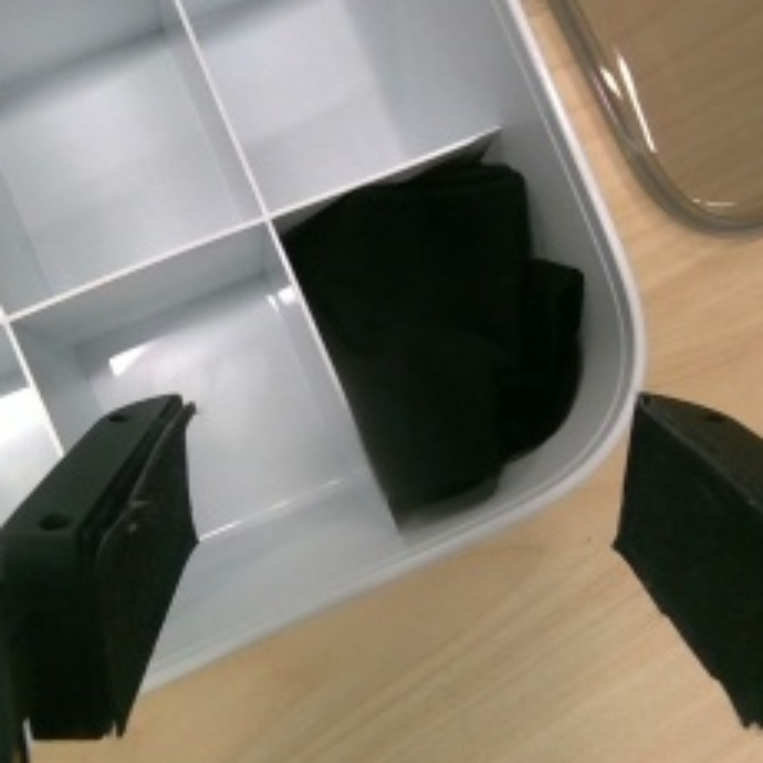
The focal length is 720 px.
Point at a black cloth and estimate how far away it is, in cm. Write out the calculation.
Position in the image: (446, 310)
Edge pixels: (402, 183), (510, 455)
Size in pixels = sqrt((510 - 402)**2 + (455 - 183)**2) = 293 px
True size ~ 6.9 cm
Depth = focal length * true size / size in pixels = 720 * 6.9 / 293 = 17.0 cm
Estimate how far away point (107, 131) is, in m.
0.21
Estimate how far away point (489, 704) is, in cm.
22.2
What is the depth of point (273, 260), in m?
0.20
